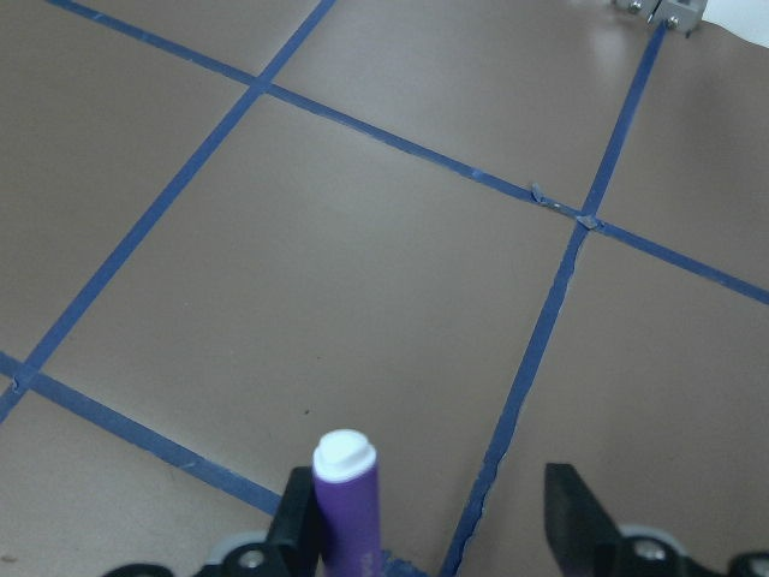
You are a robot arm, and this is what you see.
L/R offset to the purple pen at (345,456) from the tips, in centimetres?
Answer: 2.3cm left
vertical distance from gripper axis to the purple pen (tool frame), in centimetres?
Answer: 1.8cm up
